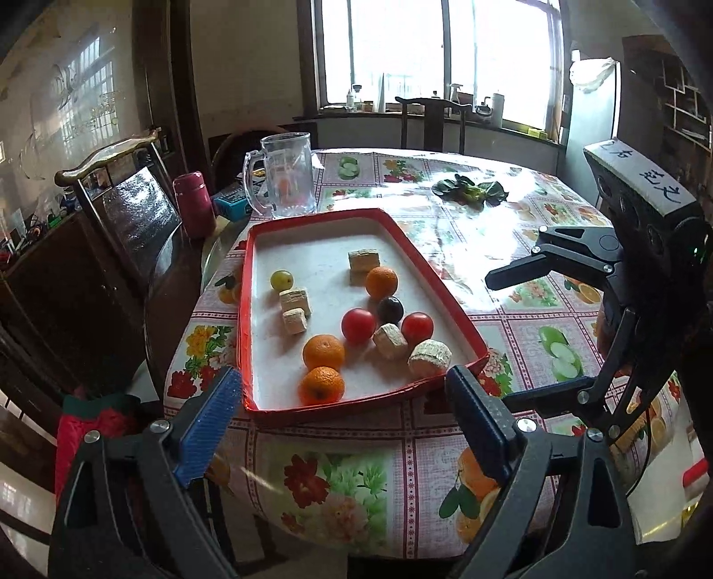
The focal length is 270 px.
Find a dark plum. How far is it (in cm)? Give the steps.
Location: (389, 310)
Endpoints: (376, 311), (403, 311)
Size in pixels = 403 - 376 = 27 px
Physical size ≈ 2.7 cm
Distance from the camera = focal length · physical size / size in pixels = 270 · 2.7 / 27 = 27.0 cm
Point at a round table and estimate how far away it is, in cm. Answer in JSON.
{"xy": [475, 256], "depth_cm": 36.5}
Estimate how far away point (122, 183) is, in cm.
48.9
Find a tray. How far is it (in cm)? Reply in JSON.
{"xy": [423, 297], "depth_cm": 30.1}
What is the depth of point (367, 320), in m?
0.25
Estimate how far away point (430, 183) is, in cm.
55.5
